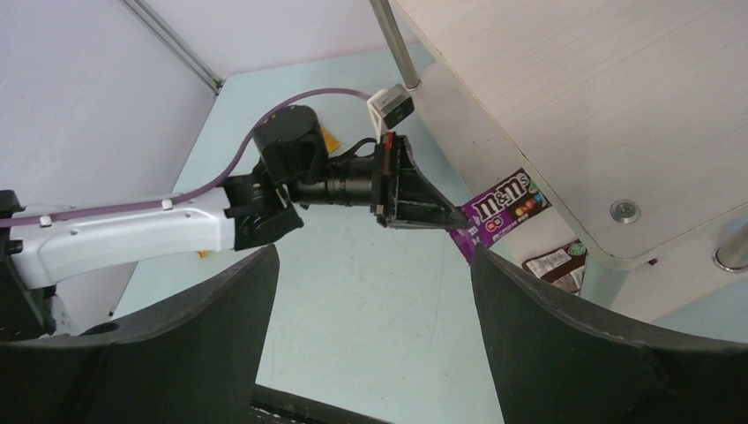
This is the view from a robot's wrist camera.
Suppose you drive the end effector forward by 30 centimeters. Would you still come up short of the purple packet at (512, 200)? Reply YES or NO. NO
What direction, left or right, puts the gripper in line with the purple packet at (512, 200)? right
